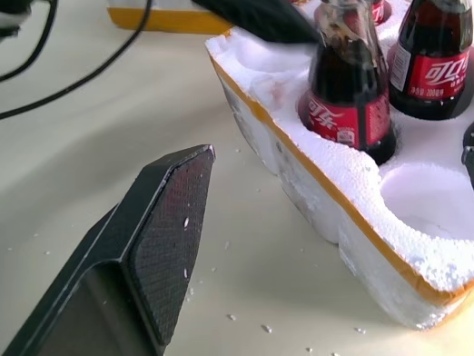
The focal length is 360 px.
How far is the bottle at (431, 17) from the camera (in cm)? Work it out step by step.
Physical size ≈ 4.2 cm
Endpoints: (406, 13), (472, 24)
Size in the image = √((472 − 406)² + (24 − 13)²) = 67 px
Depth = focal length × physical size / size in the image = 360 × 4.2 / 67 = 22.6 cm
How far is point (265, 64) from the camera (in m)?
0.30
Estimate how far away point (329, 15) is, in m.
0.18
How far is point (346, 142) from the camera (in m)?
0.22
